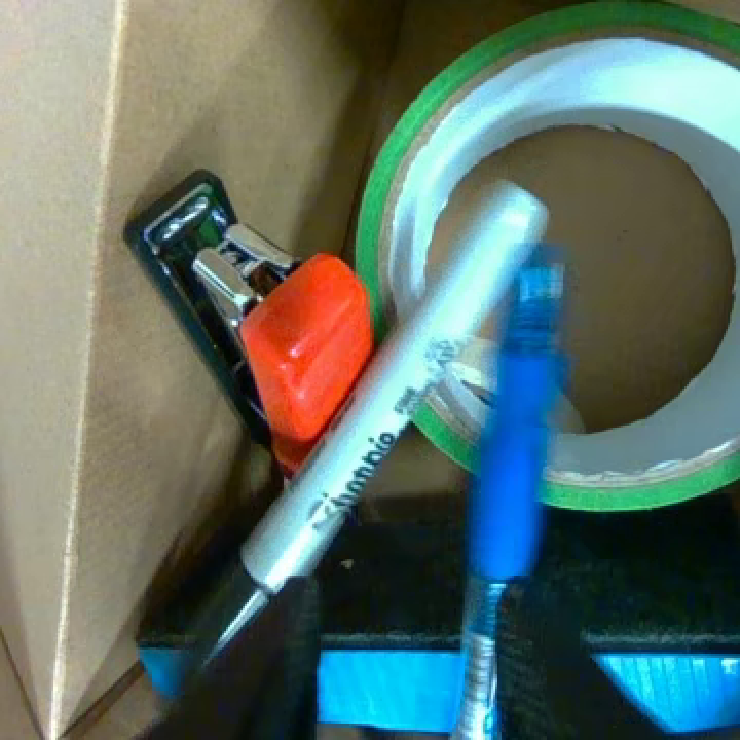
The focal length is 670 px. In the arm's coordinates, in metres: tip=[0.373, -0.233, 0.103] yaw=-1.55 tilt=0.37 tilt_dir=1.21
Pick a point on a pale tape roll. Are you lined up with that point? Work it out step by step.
Pale tape roll: pixel (646, 70)
Where the gripper would land: (460, 519)
Offset right in the picture ~ 0.022 m
Offset up in the picture ~ 0.076 m
Picture right, in the arm's axes = (cos(yaw), sin(yaw)) = (cos(-1.55), sin(-1.55)) = (0.021, -1.000)
Picture up, in the arm's axes = (-sin(yaw), cos(yaw)) = (1.000, 0.021)
Move = offset right * picture right + offset up * picture up = 0.022 * (0.021, -1.000) + 0.076 * (1.000, 0.021) = (0.076, -0.020) m
New position = tip + move = (0.373, -0.233) + (0.076, -0.020) = (0.449, -0.253) m
Distance to move = sqrt(0.076**2 + (-0.020)**2) = 0.079 m
Lined up (within 0.02 m)? 0.079 >= 0.02, so no
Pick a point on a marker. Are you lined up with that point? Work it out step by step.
Marker: pixel (299, 527)
Where the gripper would land: (460, 519)
Offset right in the picture ~ -0.028 m
Offset up in the picture ~ -0.003 m
Picture right, in the arm's axes = (cos(yaw), sin(yaw)) = (cos(-1.55), sin(-1.55)) = (0.021, -1.000)
Picture up, in the arm's axes = (-sin(yaw), cos(yaw)) = (1.000, 0.021)
Move = offset right * picture right + offset up * picture up = -0.028 * (0.021, -1.000) + (-0.003) * (1.000, 0.021) = (-0.004, 0.028) m
New position = tip + move = (0.373, -0.233) + (-0.004, 0.028) = (0.369, -0.205) m
Distance to move = sqrt((-0.004)**2 + 0.028**2) = 0.028 m
Lined up (within 0.02 m)? 0.028 >= 0.02, so no
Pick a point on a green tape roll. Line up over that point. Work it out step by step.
Green tape roll: pixel (673, 482)
Where the gripper would land: (460, 519)
Offset right in the picture ~ 0.035 m
Offset up in the picture ~ 0.006 m
Picture right, in the arm's axes = (cos(yaw), sin(yaw)) = (cos(-1.55), sin(-1.55)) = (0.021, -1.000)
Picture up, in the arm's axes = (-sin(yaw), cos(yaw)) = (1.000, 0.021)
Move = offset right * picture right + offset up * picture up = 0.035 * (0.021, -1.000) + 0.006 * (1.000, 0.021) = (0.007, -0.035) m
New position = tip + move = (0.373, -0.233) + (0.007, -0.035) = (0.380, -0.268) m
Distance to move = sqrt(0.007**2 + (-0.035)**2) = 0.036 m
Lined up to begin with (within 0.02 m)? 0.036 >= 0.02, so no
